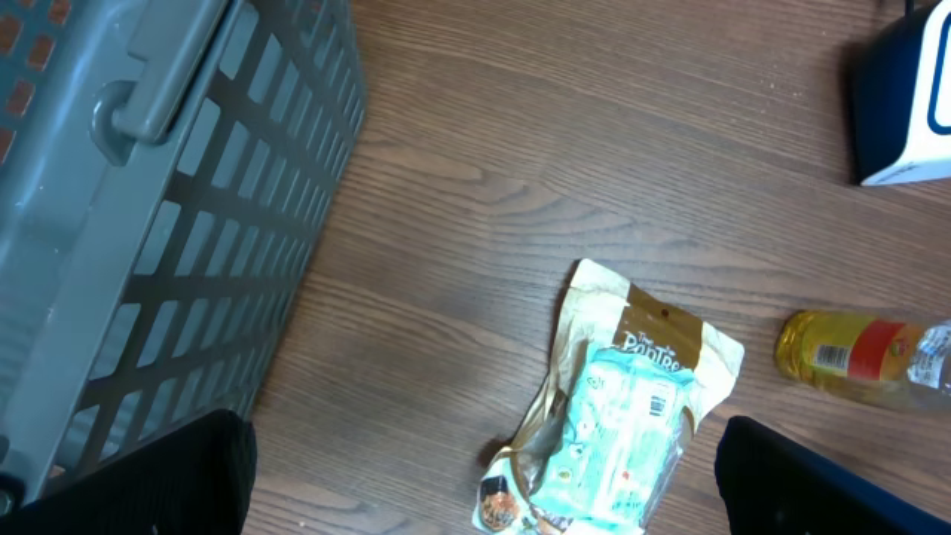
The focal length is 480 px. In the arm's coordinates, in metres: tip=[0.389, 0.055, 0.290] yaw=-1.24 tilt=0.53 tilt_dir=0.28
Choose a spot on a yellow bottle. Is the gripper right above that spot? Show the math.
Yellow bottle: pixel (855, 354)
Going straight down, the gripper lands at: (464, 337)
Gap right in the image: about 0.263 m
Gap up in the image: about -0.007 m
Image right, in the arm's axes = (cos(yaw), sin(yaw)) = (cos(-1.24), sin(-1.24)) = (0.325, -0.946)
Image up, in the arm's axes = (-sin(yaw), cos(yaw)) = (0.946, 0.325)
Move = gap right * image right + gap up * image up = 0.263 * (0.325, -0.946) + (-0.007) * (0.946, 0.325) = (0.079, -0.251) m
Target = tip + move = (0.389, 0.055) + (0.079, -0.251) = (0.468, -0.196) m
Length of the move = sqrt(0.079^2 + (-0.251)^2) = 0.263 m
Lined up (within 0.02 m)? 0.263 >= 0.02, so no
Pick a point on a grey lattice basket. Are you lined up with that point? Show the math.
Grey lattice basket: pixel (149, 223)
Going straight down, the gripper lands at: (464, 337)
Gap right in the image: about -0.094 m
Gap up in the image: about 0.049 m
Image right, in the arm's axes = (cos(yaw), sin(yaw)) = (cos(-1.24), sin(-1.24)) = (0.325, -0.946)
Image up, in the arm's axes = (-sin(yaw), cos(yaw)) = (0.946, 0.325)
Move = gap right * image right + gap up * image up = -0.094 * (0.325, -0.946) + 0.049 * (0.946, 0.325) = (0.016, 0.105) m
Target = tip + move = (0.389, 0.055) + (0.016, 0.105) = (0.405, 0.160) m
Length of the move = sqrt(0.016^2 + 0.105^2) = 0.106 m
Lined up (within 0.02 m)? 0.106 >= 0.02, so no
